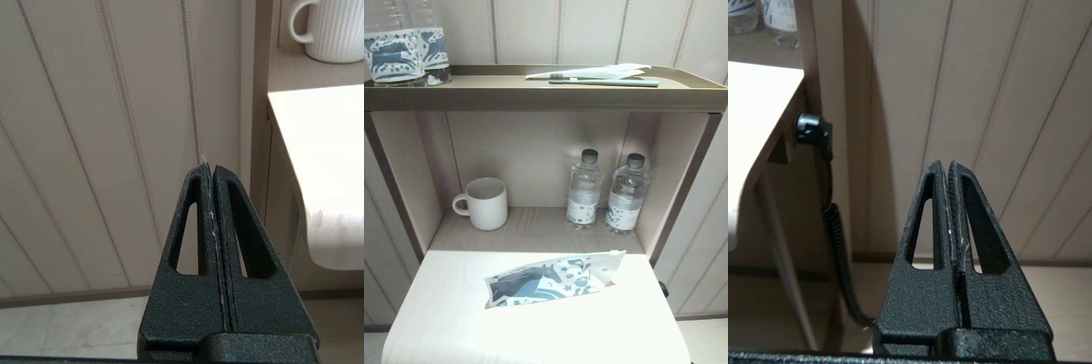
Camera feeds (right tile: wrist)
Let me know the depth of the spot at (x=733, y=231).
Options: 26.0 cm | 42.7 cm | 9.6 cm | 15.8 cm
26.0 cm
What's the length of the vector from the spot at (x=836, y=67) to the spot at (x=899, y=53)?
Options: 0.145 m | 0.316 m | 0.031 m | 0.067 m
0.145 m
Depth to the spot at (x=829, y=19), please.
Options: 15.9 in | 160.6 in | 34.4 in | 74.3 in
15.9 in
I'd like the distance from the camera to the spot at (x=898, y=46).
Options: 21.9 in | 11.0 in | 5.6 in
21.9 in
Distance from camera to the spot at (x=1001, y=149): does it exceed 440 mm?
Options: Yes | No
Yes
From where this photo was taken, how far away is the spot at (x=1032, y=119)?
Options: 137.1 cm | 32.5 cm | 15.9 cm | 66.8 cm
66.8 cm
